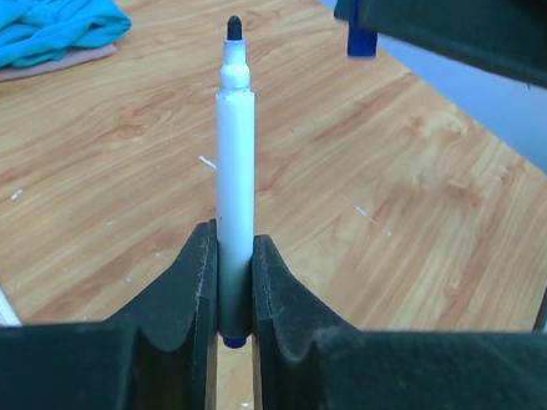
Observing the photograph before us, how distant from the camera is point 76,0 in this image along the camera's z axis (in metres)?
0.424

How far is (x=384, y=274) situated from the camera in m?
0.416

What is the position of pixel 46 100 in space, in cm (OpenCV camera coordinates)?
(-18.5, -8.5, 38.1)

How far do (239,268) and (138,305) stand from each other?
0.037 m

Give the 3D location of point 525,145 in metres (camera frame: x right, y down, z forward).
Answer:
(0.344, -0.083, 0.685)

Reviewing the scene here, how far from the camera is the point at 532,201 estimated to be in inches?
22.92

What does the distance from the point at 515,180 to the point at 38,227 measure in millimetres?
529

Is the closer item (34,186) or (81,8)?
(34,186)

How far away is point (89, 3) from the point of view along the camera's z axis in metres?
0.432

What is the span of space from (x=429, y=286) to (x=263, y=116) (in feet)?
0.715

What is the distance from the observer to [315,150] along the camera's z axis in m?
0.480

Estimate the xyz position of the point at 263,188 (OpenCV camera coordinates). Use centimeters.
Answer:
(-0.9, -1.4, 42.0)

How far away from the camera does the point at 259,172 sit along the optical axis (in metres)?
0.430

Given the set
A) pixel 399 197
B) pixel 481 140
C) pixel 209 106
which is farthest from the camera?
pixel 481 140

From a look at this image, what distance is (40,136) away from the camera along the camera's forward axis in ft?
1.171

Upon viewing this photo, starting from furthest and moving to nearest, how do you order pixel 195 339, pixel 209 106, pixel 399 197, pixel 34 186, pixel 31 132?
pixel 399 197 → pixel 209 106 → pixel 31 132 → pixel 34 186 → pixel 195 339

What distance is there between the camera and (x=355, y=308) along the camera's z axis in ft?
1.254

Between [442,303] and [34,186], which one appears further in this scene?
[442,303]

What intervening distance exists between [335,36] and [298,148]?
0.248m

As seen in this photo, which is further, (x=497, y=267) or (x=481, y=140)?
(x=481, y=140)

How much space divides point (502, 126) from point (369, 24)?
0.627m

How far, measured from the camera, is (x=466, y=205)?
20.62 inches

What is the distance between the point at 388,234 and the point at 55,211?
0.281 m
